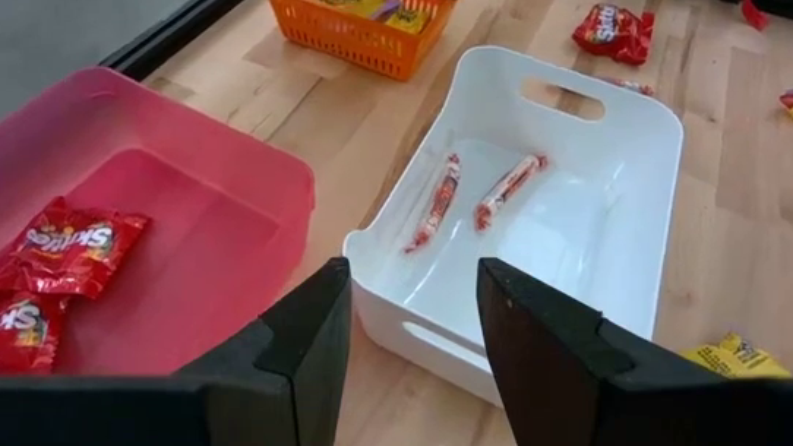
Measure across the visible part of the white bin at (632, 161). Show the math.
Actual span ~ 14.5 cm
Edges: (409, 163), (658, 295)
Span in pixels = sqrt((658 - 409)**2 + (295 - 163)**2) = 282 px
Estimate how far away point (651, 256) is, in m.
0.228
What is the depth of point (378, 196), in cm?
33.6
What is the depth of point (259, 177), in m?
0.297
